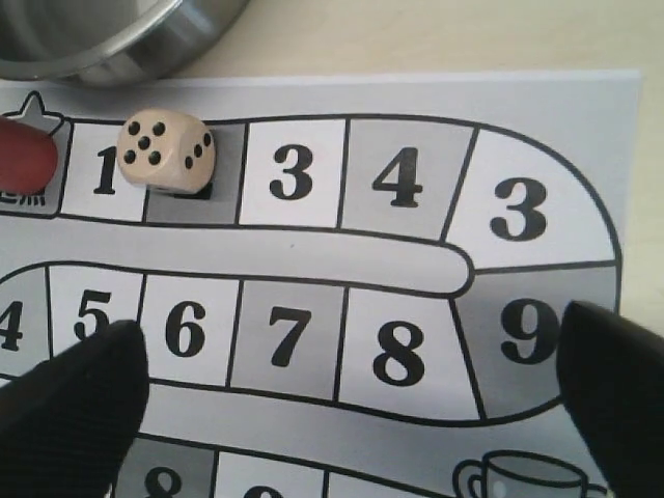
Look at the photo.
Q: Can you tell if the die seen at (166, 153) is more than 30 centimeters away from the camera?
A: No
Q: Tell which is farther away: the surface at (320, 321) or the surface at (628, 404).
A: My answer is the surface at (320, 321).
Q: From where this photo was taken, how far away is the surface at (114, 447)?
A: The surface at (114, 447) sits about 10.6 centimeters away.
